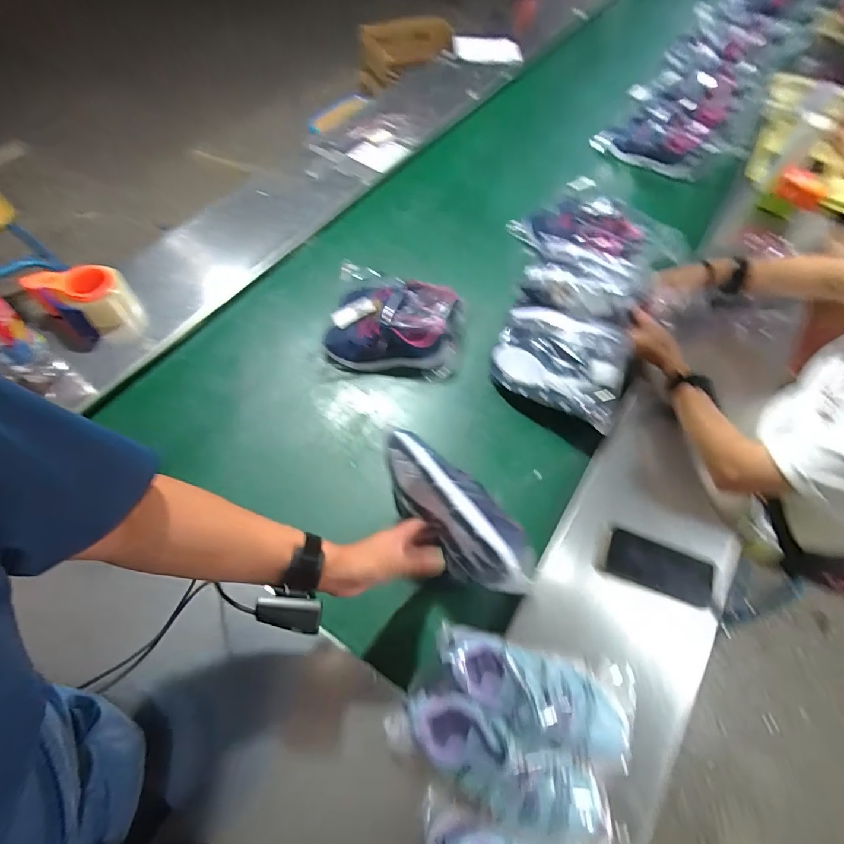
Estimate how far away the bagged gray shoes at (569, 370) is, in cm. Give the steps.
Edge pixels: (499, 332), (623, 389)
Real size across the line of sight ~ 25.6 cm
Apparent size = sqrt((623 - 499)**2 + (389 - 332)**2) = 136 px
Focal length ~ 440 px
Depth = focal length * real size / apparent size = 440 * 25.6 / 136 = 82.8 cm
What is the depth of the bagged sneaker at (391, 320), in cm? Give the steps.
Edge pixels: (330, 314), (458, 344)
Real size across the line of sight ~ 25.9 cm
Apparent size = sqrt((458 - 330)**2 + (344 - 314)**2) = 131 px
Depth = focal length * real size / apparent size = 440 * 25.9 / 131 = 87.0 cm
